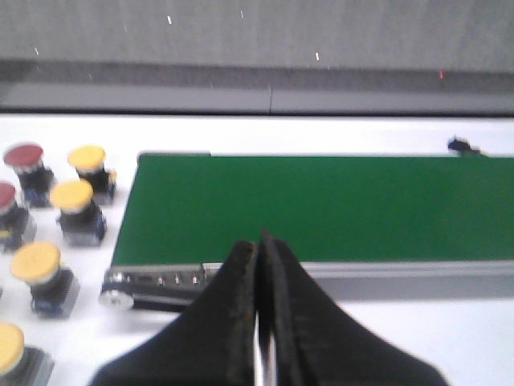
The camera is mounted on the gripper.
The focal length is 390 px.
Horizontal side of the red button seen at column 26, row 154 where the fingertips appear: right
The yellow button seen at column 70, row 195 is, relative to the gripper in this image, on the left.
